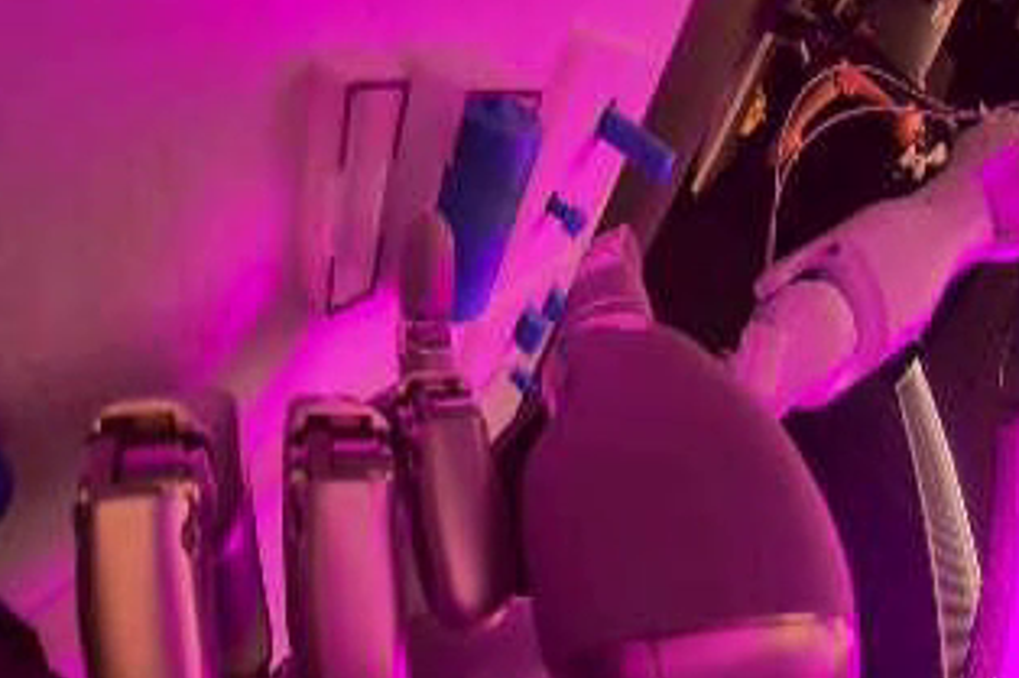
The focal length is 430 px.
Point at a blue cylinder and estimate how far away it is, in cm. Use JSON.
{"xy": [485, 176], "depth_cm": 12.0}
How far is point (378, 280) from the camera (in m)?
0.13
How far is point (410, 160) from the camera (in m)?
0.11
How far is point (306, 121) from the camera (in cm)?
9.3
